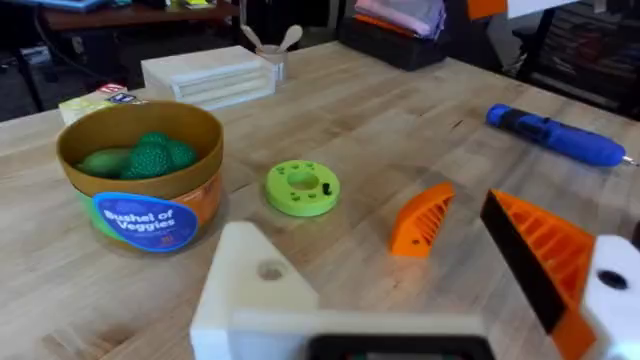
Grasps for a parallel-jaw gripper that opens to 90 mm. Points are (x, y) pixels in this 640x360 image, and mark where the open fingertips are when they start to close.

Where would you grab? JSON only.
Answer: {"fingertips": [[52, 178], [143, 164]]}

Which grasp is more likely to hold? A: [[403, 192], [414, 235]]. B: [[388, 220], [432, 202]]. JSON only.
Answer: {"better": "A", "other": "finger_hits_object"}

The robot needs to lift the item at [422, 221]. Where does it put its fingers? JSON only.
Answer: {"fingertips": [[399, 190], [450, 235]]}

